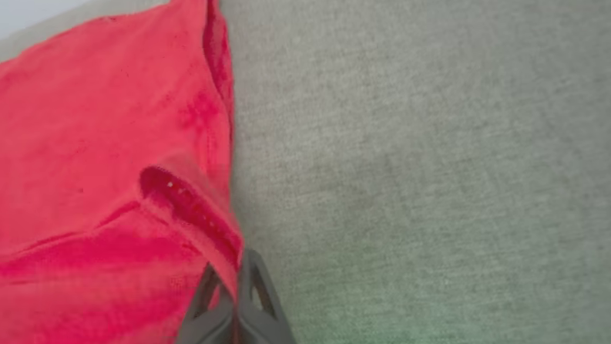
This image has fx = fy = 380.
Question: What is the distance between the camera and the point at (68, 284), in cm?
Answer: 12.1

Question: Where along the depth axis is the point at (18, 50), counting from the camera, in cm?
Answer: 22.3

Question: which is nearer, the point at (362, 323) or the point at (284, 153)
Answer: point at (362, 323)

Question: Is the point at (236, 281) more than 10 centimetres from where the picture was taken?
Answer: no

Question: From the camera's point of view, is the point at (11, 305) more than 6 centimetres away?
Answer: yes

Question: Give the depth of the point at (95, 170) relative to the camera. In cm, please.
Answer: 15.2

